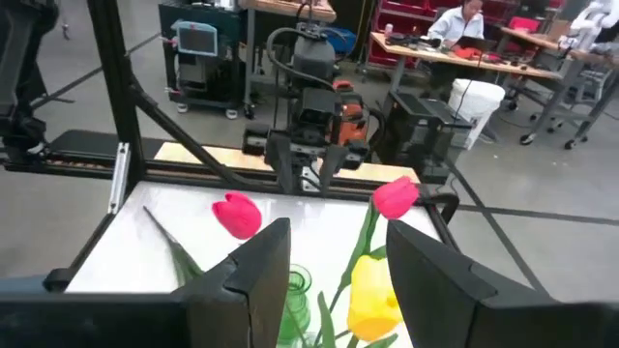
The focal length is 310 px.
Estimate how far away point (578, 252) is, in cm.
207.5
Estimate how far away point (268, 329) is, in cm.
7.4
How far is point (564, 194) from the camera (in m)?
2.653
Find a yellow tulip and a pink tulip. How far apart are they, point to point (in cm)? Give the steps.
Yellow tulip: at (374, 314), depth ≈ 20.4 cm
Pink tulip: at (237, 213), depth ≈ 26.7 cm
Difference in the image plane ≈ 12.0 cm
Depth difference = 26.7 − 20.4 = 6.3 cm
Straight-line distance = √(difference in the image plane² + depth difference²) = √(12.0² + 6.3²) = 13.6 cm
